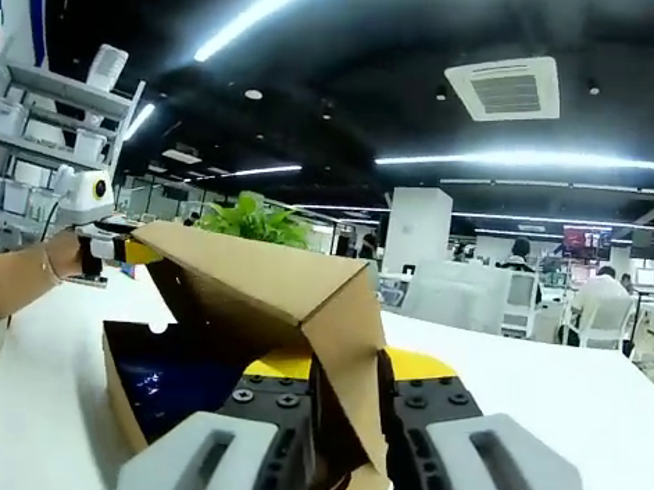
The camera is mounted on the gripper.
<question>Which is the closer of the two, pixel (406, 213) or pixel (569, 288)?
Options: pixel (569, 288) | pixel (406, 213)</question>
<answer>pixel (569, 288)</answer>
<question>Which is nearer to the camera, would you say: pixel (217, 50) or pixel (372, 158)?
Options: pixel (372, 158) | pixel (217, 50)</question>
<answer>pixel (217, 50)</answer>
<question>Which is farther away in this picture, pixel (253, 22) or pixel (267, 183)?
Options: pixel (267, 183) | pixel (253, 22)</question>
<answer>pixel (267, 183)</answer>
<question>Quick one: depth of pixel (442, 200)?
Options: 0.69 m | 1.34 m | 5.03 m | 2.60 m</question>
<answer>5.03 m</answer>
